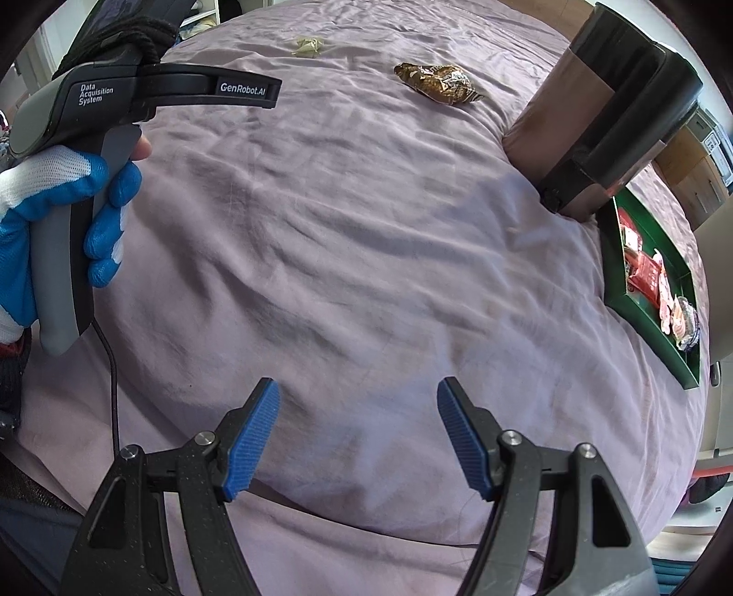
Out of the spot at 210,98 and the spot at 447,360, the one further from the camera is the spot at 447,360.
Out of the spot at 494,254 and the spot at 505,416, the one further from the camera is the spot at 494,254.
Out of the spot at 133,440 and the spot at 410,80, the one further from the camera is the spot at 410,80.
